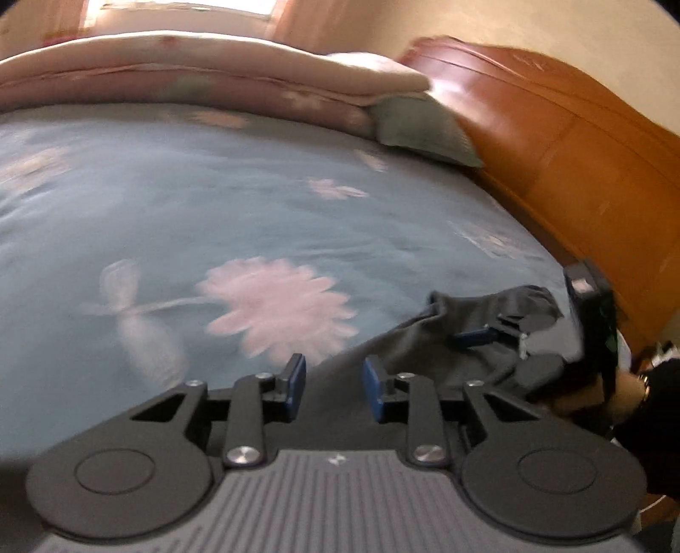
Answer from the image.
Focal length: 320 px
nearer the camera? the spot at pixel 501,92 or the spot at pixel 356,196

the spot at pixel 356,196

How far into the scene is the spot at pixel 483,417, counting from the camera? I need it in millimetres.

72 mm

Which of the two, the spot at pixel 433,61 or the spot at pixel 359,47, is further from the camera?

the spot at pixel 359,47

Is the spot at pixel 585,214 less than 280 mm from the camera?

no

